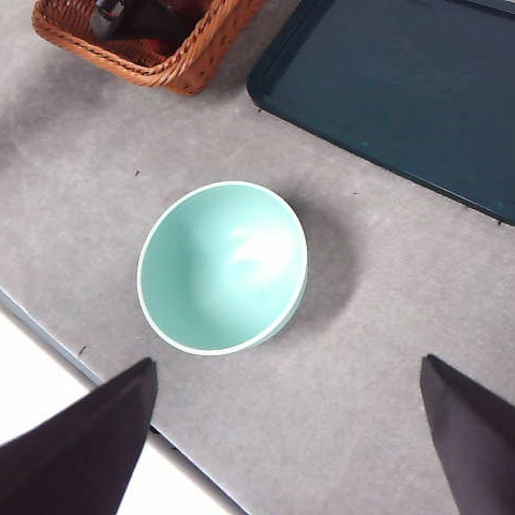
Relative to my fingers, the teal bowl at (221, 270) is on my left.
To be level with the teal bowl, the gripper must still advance twenty-four centimetres.
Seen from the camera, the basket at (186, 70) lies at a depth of thirty-eight centimetres.
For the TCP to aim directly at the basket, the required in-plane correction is eight centimetres to the left and seven centimetres up.
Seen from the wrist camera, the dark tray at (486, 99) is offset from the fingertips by fifteen centimetres to the right.
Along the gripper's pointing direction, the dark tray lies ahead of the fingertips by twenty-seven centimetres.
